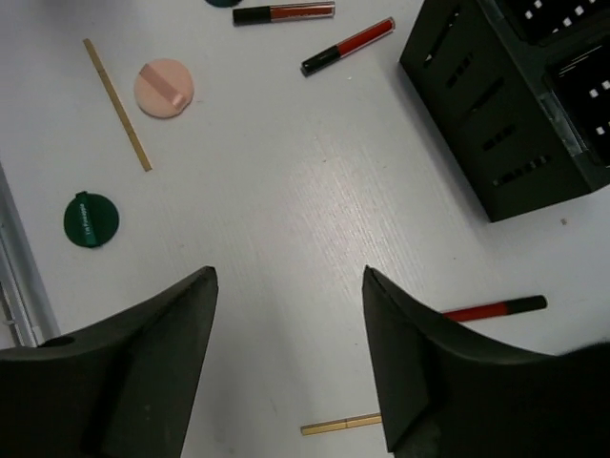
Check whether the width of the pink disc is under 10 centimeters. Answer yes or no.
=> Yes
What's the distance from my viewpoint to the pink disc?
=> Around 36.3 centimeters.
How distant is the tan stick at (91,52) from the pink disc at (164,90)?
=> 9.3 centimeters or so.
